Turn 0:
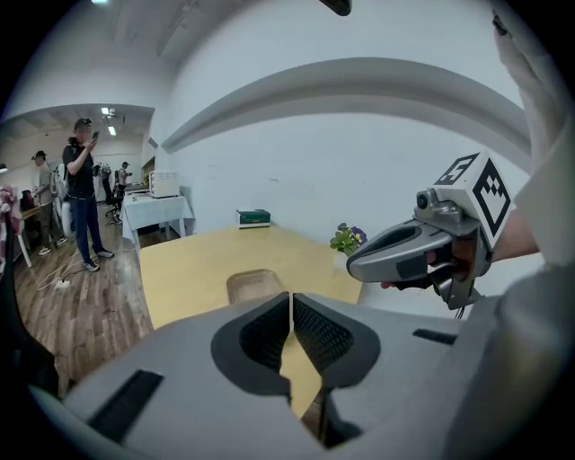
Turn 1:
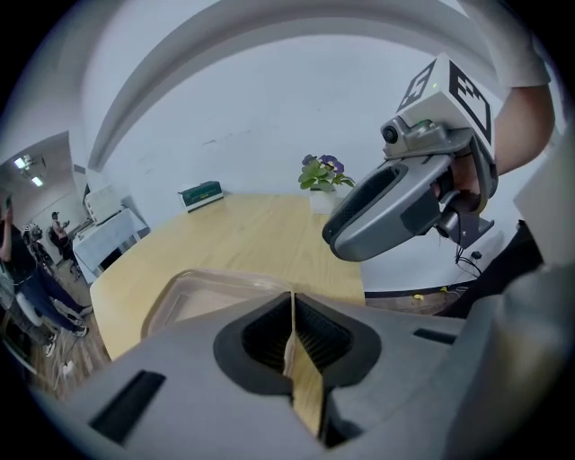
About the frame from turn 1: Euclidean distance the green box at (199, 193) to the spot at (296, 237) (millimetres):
426
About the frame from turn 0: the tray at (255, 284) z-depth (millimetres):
309
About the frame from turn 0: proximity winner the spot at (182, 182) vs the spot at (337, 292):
spot at (337, 292)
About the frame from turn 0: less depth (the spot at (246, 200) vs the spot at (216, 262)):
spot at (216, 262)
